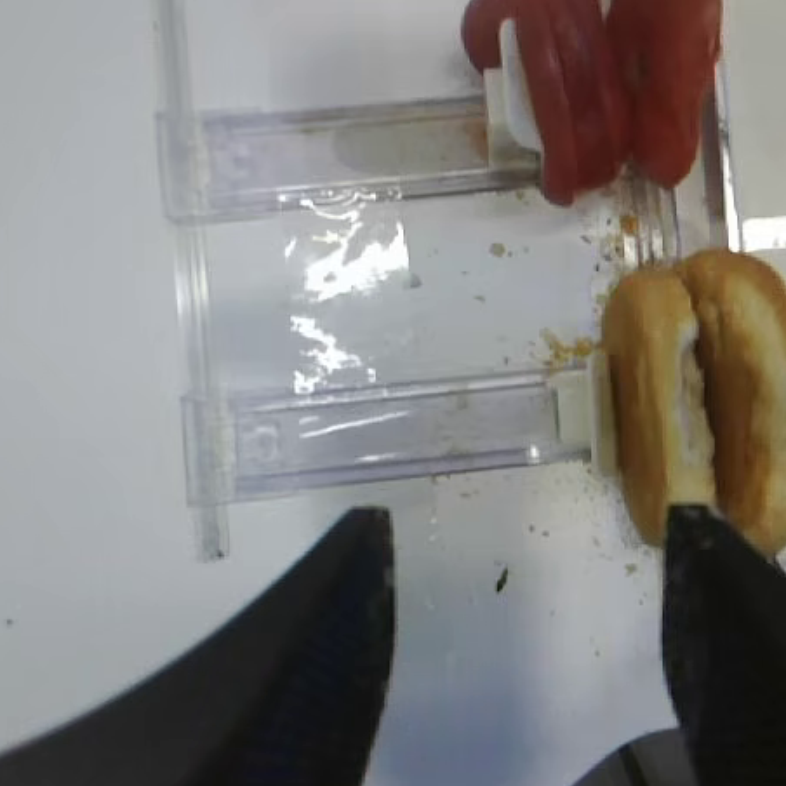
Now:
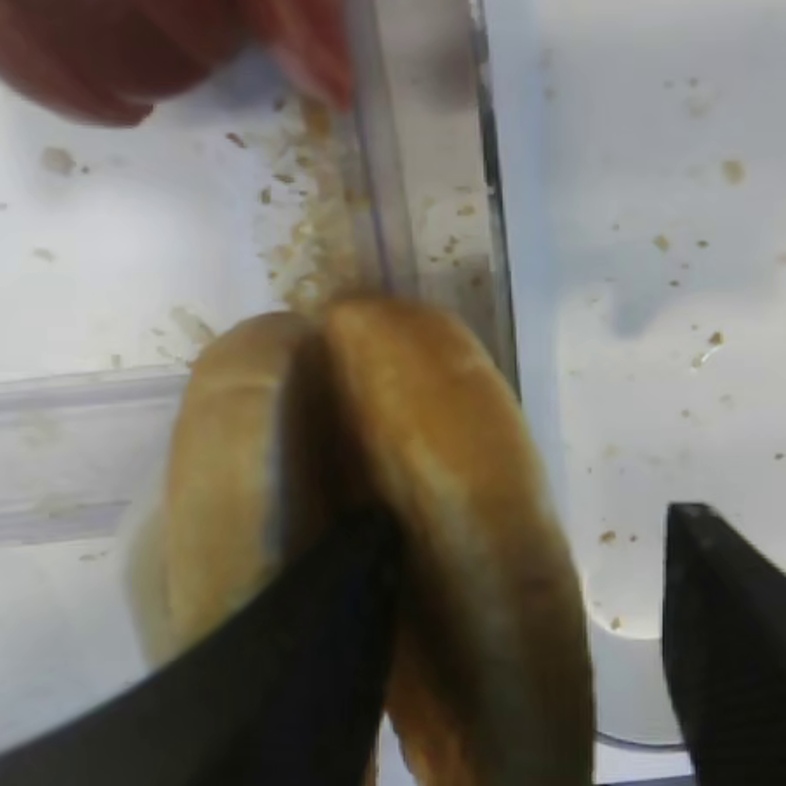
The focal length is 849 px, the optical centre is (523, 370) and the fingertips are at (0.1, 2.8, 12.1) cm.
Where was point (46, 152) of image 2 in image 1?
[492, 245]
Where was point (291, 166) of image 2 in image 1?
[611, 251]
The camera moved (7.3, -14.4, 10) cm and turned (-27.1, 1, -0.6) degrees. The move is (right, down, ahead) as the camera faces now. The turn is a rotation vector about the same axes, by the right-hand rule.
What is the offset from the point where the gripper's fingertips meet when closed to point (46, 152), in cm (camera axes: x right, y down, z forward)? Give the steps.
In image 1: (492, 245)
Lens distortion: small
With the camera's turn undone = (492, 245) rotated by (27.1, -1, 0.6) degrees = (473, -236)
Parallax in x = 473 − 46 = 427 px
Pixels from centre = 473 − 523 = -50 px
Depth = (focal length × move right − pixels from centre × move ahead) ÷ parallax = (849 × 7.3 − (-50) × 10) ÷ 427 = (6197.7 − (-500)) ÷ 427 = 6697.7 ÷ 427 = 15.7 cm
Right of the camera = (x − centre x) × depth ÷ focal length = (46 − 523) × 15.7 ÷ 849 = -8.8 cm
Down from the camera = (y − centre y) × depth ÷ focal length = (152 − 370) × 15.7 ÷ 849 = -4.0 cm
Offset = (right, down, depth) − fingertips = (-8.8, -4.0, 15.7) − (0.1, 2.8, 12.1) = (-8.9, -6.8, 3.6) cm
Would closing now pinch that exact spot? no
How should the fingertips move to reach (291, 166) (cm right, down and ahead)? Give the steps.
In image 1: (611, 251)
Lens distortion: small
With the camera's turn undone = (611, 251) rotated by (27.1, -1, 0.6) degrees = (617, -224)
Parallax in y = -224 − 166 = -390 px
Pixels from centre = -224 − 370 = -594 px
Depth = (focal length × move down − pixels from centre × move ahead) ÷ parallax = (849 × (-14.4) − (-594) × 10) ÷ (-390) = (-12225.6 − (-5940)) ÷ (-390) = -6285.6 ÷ (-390) = 16.1 cm
Right of the camera = (x − centre x) × depth ÷ focal length = (291 − 523) × 16.1 ÷ 849 = -4.4 cm
Down from the camera = (y − centre y) × depth ÷ focal length = (166 − 370) × 16.1 ÷ 849 = -3.9 cm
Offset = (right, down, depth) − fingertips = (-4.4, -3.9, 16.1) − (0.1, 2.8, 12.1) = (-4.5, -6.7, 4.0) cm
Would closing now pinch that exact spot? no
